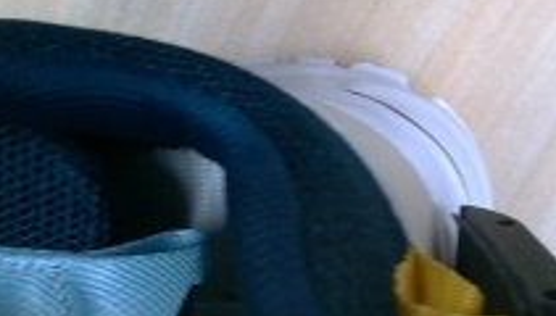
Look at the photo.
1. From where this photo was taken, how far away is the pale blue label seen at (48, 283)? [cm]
It's 9.4 cm away.
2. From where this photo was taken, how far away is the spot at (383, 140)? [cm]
It's 11.6 cm away.
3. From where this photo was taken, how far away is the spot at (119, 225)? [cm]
It's 9.6 cm away.
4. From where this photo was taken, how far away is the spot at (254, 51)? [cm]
It's 15.3 cm away.
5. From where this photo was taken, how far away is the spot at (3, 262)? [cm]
It's 9.3 cm away.
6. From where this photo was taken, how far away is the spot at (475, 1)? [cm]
It's 14.9 cm away.
